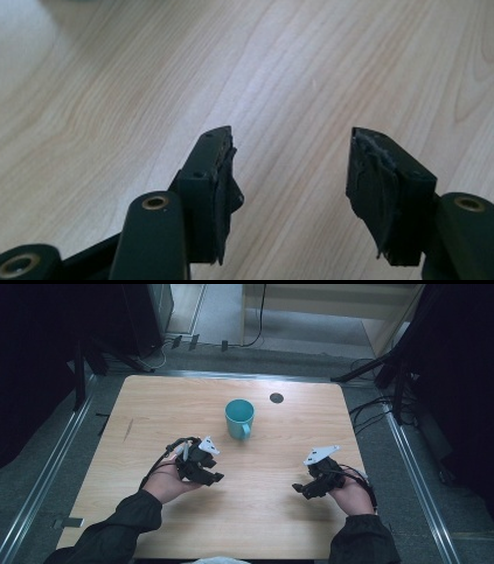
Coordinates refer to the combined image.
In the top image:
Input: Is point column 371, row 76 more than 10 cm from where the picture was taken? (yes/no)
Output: Yes
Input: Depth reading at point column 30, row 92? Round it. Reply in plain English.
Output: Around 17 cm.
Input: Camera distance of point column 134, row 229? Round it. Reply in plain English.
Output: 6 cm or so.
